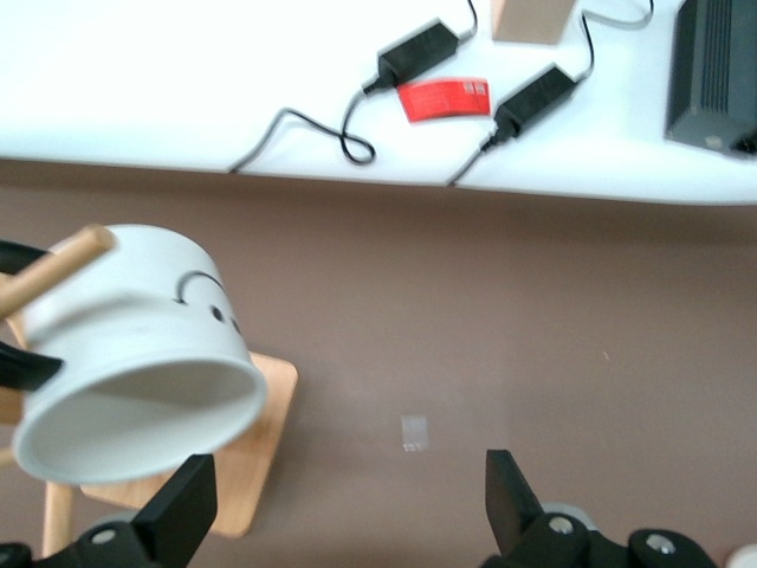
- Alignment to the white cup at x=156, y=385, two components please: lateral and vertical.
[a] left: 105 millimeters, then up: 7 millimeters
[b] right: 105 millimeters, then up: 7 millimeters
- a
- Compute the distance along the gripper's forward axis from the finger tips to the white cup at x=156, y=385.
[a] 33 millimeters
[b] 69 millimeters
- b
